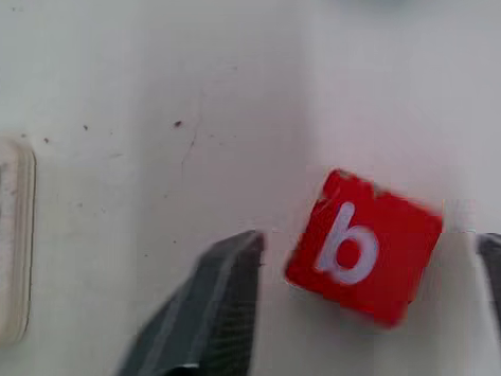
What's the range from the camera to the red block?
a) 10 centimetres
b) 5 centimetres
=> a)
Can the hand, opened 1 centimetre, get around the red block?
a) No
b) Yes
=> a)
